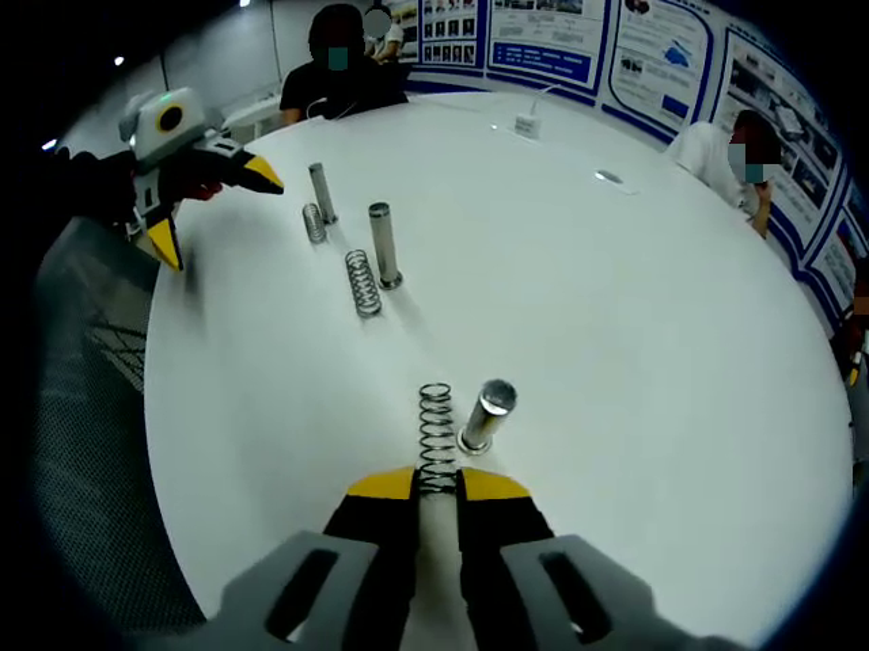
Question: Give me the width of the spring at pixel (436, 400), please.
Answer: To grasp the spring at pixel (436, 400), the gripper must open about 16 mm.

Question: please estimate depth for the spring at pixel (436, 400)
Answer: The camera sees the spring at pixel (436, 400) at a depth of 140 mm.

